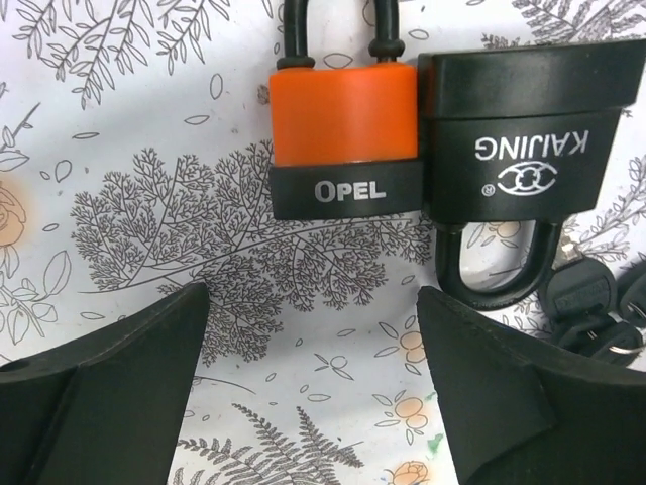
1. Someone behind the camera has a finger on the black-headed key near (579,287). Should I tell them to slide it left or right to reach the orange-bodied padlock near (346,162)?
Left.
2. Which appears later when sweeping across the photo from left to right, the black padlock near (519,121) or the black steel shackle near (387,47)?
The black padlock.
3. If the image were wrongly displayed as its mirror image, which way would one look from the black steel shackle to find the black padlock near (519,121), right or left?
Left.
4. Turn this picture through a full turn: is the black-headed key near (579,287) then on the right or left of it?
Right.
